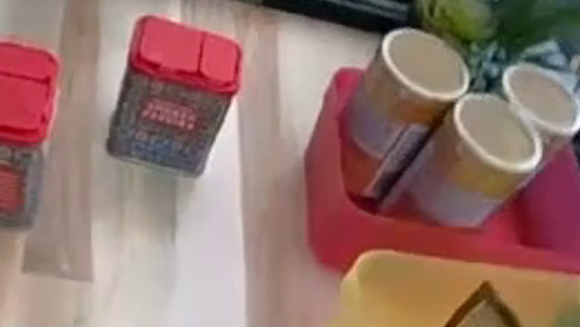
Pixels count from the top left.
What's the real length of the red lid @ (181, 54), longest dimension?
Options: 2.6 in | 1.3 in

2.6 in

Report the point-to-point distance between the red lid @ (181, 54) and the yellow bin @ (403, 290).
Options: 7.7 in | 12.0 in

7.7 in

